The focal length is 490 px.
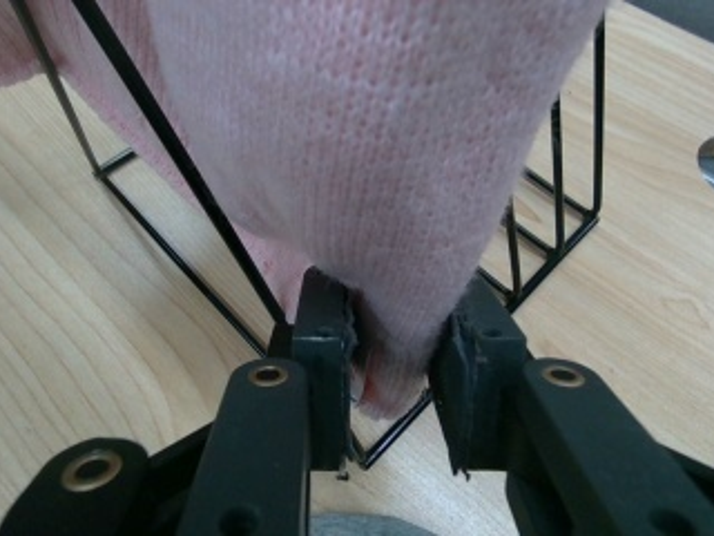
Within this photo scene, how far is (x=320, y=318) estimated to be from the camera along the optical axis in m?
0.082

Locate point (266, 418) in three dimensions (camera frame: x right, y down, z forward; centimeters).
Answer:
(-1.1, 1.9, 6.1)

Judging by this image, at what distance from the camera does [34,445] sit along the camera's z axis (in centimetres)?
18.0

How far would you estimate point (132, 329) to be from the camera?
0.203m

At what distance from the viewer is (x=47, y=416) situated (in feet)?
0.607

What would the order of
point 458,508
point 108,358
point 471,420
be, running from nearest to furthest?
point 471,420 < point 458,508 < point 108,358

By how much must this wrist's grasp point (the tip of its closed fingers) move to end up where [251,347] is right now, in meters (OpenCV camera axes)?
(-0.051, 0.027, 0.089)

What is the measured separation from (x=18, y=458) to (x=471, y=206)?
0.641 feet

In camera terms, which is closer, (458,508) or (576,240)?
(458,508)

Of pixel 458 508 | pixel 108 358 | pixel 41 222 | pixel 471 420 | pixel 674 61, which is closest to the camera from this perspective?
pixel 471 420

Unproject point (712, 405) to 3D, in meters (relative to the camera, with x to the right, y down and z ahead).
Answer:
(0.144, 0.055, 0.197)

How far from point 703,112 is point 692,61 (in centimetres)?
4.3

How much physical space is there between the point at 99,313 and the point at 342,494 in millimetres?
127

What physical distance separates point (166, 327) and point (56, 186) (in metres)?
0.100

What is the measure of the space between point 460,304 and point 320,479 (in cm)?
11.9

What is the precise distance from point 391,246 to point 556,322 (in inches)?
6.23

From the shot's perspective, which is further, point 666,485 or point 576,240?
point 576,240

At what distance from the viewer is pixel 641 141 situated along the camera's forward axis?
26.3 cm

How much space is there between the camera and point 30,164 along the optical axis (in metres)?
0.243

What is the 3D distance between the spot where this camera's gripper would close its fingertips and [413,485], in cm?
10.0

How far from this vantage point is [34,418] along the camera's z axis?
0.606 ft

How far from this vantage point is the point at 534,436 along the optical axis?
0.065 m

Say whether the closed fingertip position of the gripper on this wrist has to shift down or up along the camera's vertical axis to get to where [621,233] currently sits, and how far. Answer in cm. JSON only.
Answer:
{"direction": "up", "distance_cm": 2.3}

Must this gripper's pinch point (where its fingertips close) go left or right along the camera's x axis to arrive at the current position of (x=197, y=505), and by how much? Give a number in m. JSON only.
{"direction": "left", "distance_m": 0.023}

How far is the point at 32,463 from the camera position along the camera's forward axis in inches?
6.97

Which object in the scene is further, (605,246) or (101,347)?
(605,246)

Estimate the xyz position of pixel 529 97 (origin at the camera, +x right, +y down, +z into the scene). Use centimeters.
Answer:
(2.2, -2.2, 6.2)
